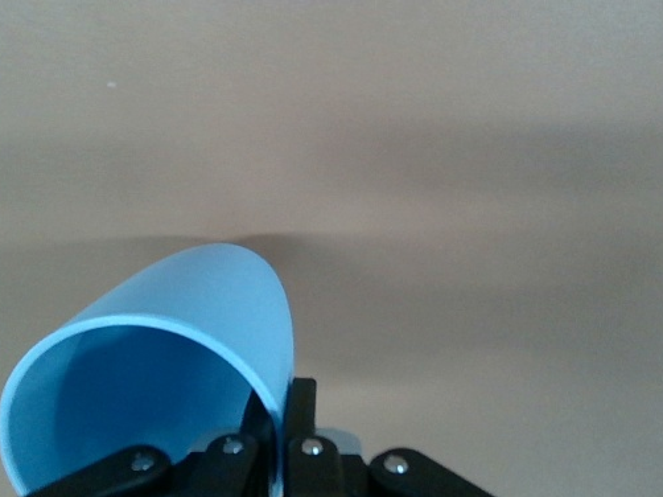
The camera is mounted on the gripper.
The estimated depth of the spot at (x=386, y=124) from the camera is 0.23 meters.
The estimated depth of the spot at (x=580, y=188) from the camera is 0.24 meters.
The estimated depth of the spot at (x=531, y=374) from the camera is 0.28 meters.
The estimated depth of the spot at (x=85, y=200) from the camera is 0.24 meters.
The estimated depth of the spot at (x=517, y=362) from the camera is 0.28 meters.
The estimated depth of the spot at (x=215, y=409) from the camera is 0.21 meters.
